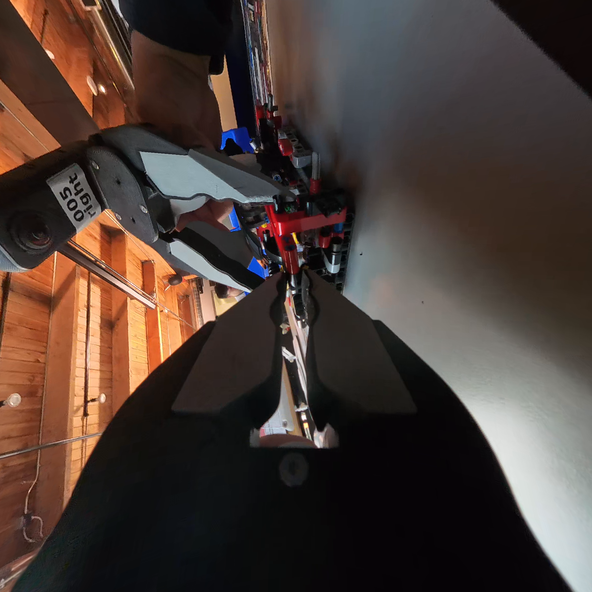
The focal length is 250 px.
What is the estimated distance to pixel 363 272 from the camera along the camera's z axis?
151 millimetres

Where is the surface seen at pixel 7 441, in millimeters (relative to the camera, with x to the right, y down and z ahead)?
(-2817, 1424, 2423)

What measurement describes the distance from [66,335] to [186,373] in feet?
14.083

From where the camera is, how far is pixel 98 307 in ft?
13.891

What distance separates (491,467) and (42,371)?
4331 mm

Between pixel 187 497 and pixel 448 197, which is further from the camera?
pixel 448 197

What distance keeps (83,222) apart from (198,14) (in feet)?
0.548

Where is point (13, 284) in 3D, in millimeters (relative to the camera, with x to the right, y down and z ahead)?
(-3250, -129, 2853)

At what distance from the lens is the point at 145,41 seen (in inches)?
6.98

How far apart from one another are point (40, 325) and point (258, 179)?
4338 millimetres

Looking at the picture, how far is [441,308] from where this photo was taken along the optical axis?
92 mm

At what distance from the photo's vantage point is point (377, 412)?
0.210ft

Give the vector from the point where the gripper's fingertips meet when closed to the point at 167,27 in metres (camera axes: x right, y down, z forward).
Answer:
(-0.089, -0.171, 0.020)

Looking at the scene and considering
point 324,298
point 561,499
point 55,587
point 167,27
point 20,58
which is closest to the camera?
point 55,587

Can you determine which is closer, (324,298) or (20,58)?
(324,298)

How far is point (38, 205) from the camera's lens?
0.496 feet

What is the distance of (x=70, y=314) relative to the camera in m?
3.293

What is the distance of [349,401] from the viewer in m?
0.067

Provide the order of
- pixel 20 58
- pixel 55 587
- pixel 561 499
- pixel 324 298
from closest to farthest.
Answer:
pixel 55 587
pixel 561 499
pixel 324 298
pixel 20 58

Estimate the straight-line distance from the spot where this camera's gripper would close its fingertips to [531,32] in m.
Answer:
0.119

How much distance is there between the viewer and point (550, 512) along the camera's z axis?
0.068 m

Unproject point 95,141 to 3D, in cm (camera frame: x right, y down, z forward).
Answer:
(-13.3, -10.2, 16.4)

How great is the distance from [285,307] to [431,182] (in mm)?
690

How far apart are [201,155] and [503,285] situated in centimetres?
15.3

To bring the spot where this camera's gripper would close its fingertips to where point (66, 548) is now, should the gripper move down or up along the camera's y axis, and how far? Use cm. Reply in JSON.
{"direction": "down", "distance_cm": 5.8}

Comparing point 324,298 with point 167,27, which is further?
point 167,27

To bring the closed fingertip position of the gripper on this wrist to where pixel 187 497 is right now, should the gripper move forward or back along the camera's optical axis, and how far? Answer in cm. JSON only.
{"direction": "back", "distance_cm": 10.6}
